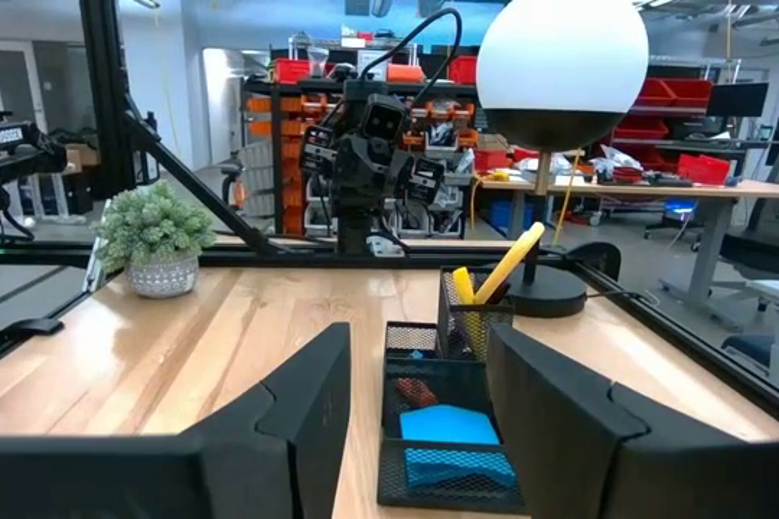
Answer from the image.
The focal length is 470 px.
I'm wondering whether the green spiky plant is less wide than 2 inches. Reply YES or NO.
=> NO
